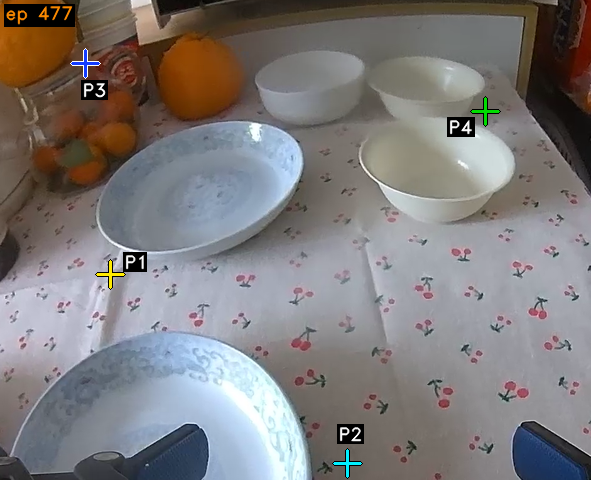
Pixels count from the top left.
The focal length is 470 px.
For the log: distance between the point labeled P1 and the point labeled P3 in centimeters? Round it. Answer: about 22 cm
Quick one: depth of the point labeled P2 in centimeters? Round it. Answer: about 22 cm
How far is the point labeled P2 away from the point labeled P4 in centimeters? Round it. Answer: about 39 cm
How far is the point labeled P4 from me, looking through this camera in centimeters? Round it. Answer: about 45 cm
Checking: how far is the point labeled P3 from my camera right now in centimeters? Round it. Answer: about 41 cm
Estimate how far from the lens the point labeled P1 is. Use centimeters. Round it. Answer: about 35 cm
